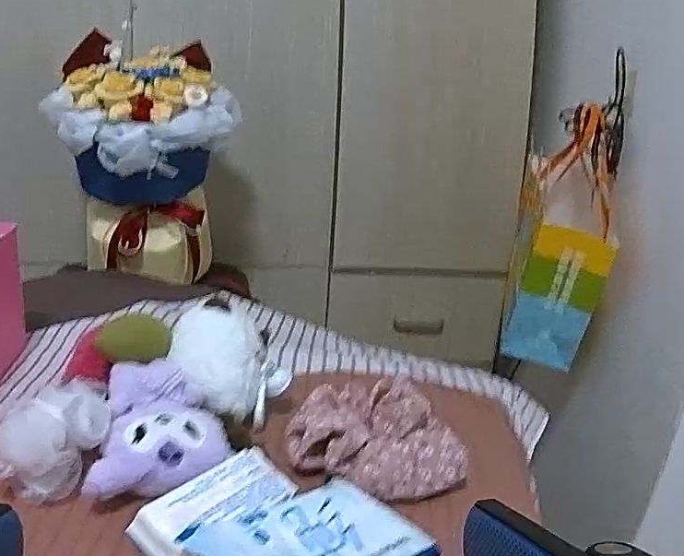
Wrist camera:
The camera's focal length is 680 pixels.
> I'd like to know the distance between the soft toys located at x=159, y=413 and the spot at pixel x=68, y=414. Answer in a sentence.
I'd say 56 mm.
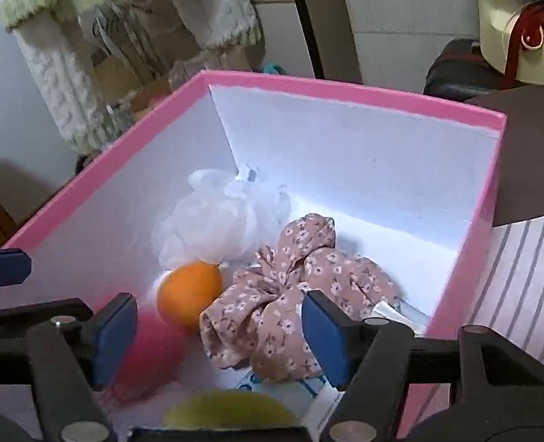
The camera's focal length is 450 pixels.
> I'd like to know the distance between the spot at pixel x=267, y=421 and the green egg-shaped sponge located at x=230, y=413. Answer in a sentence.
I'd say 15 mm.
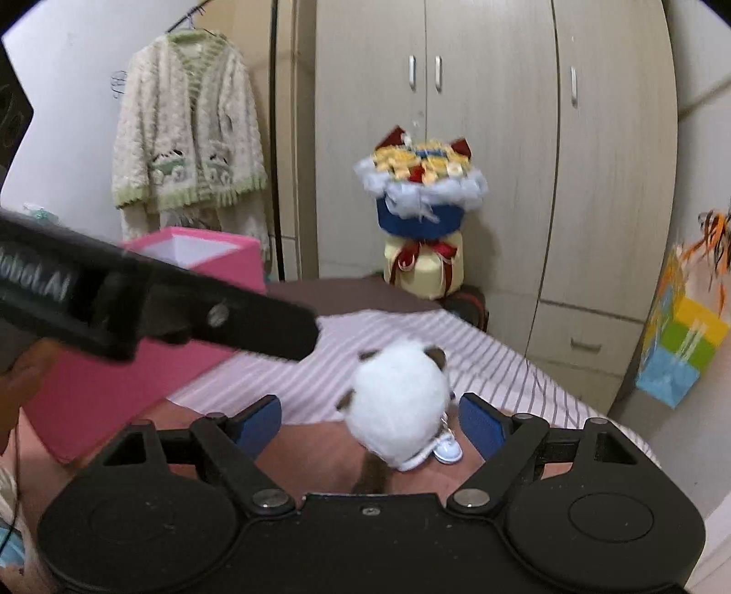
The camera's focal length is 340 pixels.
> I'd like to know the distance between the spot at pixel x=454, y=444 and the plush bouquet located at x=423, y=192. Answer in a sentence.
I'd say 520 mm.
